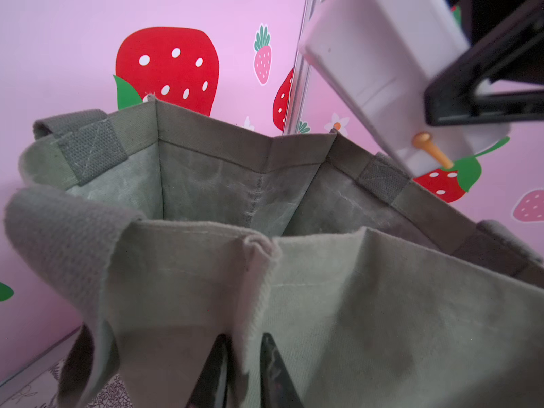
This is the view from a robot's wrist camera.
Input: Give me the range from the camera to pixel (457,316). Give it in m.
Output: 0.104 meters.
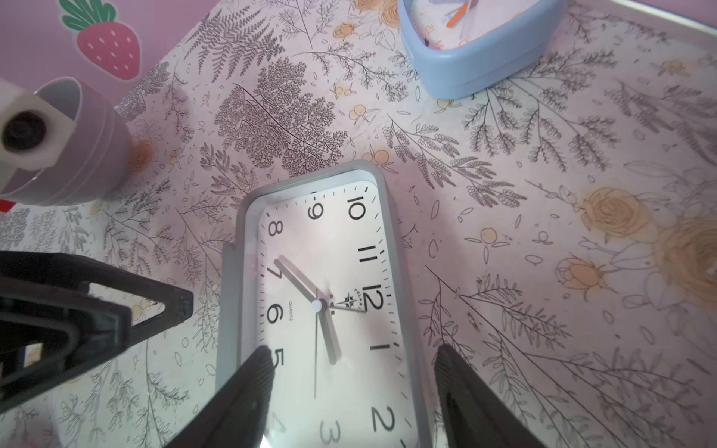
Input: Give me the range from the camera to pixel (131,95). Give it in m.
Output: 0.317 meters.
